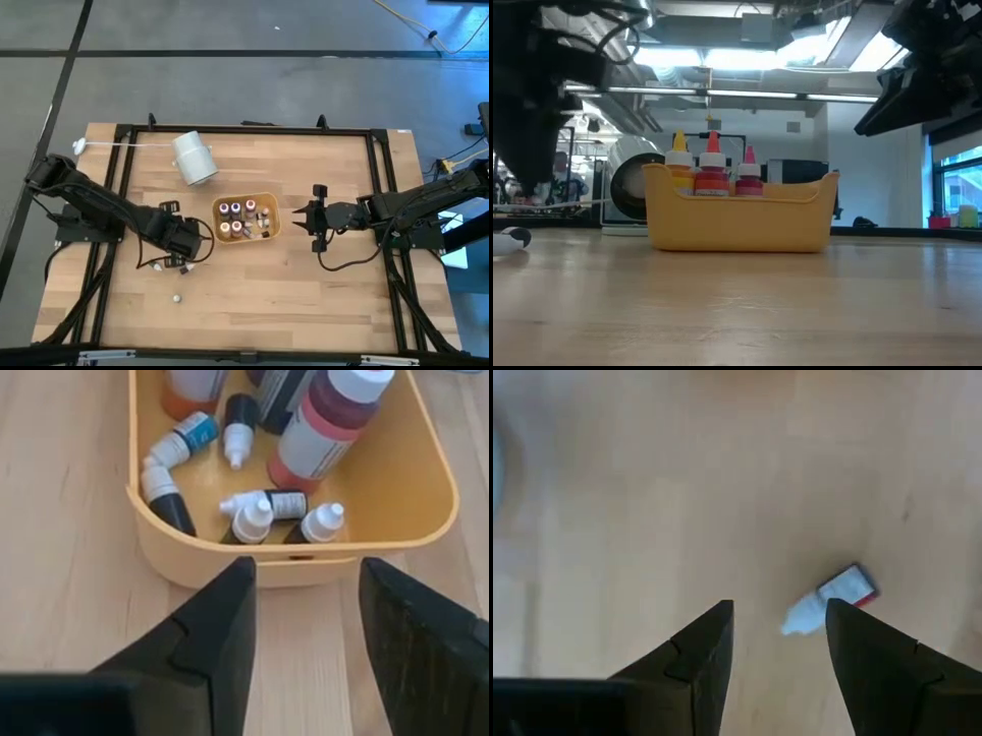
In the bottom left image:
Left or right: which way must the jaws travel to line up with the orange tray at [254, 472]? Left for the orange tray at [254, 472].
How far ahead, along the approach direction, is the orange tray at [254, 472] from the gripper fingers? The orange tray at [254, 472] is 0.178 m ahead.
